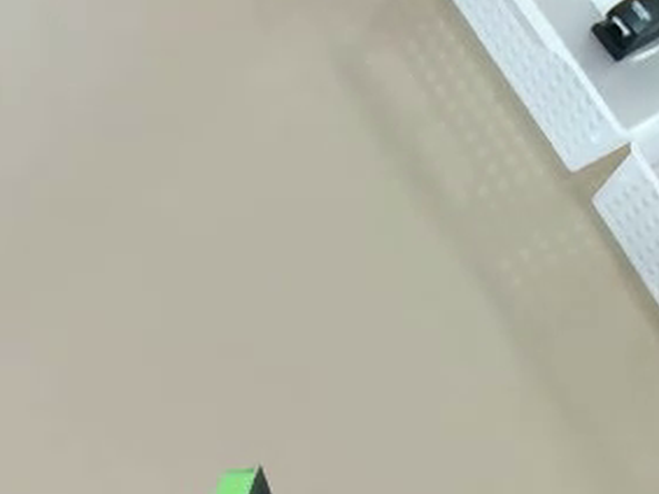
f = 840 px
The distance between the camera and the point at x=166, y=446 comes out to 42cm.
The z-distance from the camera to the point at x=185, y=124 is 49cm.
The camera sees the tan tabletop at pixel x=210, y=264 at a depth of 46cm.
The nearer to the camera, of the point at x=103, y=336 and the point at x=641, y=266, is the point at x=103, y=336.
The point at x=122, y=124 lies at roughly 48cm from the camera.
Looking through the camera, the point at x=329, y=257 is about 48cm away.
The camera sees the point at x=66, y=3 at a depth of 50cm.
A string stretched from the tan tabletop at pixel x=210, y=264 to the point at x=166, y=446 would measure 10cm.
